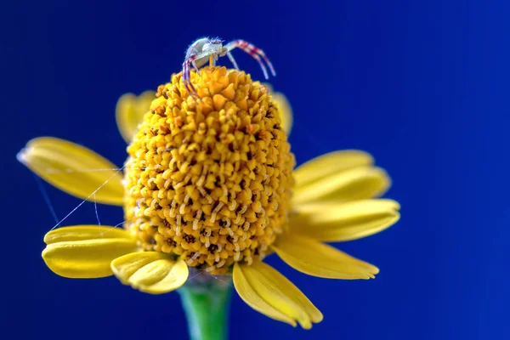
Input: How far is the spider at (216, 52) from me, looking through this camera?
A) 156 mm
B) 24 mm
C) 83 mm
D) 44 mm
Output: D)
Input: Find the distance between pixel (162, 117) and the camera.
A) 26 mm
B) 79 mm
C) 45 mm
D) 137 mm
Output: C)
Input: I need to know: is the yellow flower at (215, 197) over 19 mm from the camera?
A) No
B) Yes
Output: B)
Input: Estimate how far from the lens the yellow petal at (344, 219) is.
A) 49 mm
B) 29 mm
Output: A)
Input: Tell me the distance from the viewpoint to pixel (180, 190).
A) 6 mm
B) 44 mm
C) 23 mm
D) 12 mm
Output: B)
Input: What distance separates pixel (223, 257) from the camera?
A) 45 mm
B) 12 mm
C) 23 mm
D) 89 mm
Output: A)
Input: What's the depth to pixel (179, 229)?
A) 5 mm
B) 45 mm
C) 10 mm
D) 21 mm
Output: B)
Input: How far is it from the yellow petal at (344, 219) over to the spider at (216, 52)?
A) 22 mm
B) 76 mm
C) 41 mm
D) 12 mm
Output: D)
